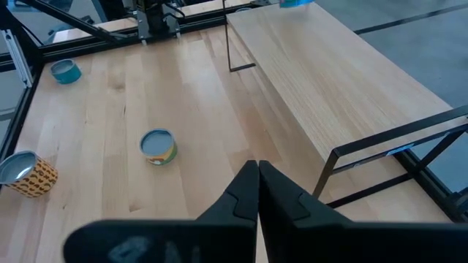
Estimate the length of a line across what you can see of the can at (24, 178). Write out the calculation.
Real size ≈ 6.6 cm
Edge pixels: (18, 191), (36, 155)
Apparent size = √((36 - 18)² + (191 - 155)²) = 40 px
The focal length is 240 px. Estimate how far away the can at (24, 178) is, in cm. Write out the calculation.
Depth = focal length × real size / apparent size = 240 × 6.6 / 40 = 39.6 cm
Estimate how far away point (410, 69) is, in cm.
195.5
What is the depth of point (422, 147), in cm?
40.5
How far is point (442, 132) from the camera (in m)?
0.26
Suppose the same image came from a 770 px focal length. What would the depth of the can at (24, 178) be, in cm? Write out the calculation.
Depth = focal length × real size / apparent size = 770 × 6.6 / 40 = 127.0 cm
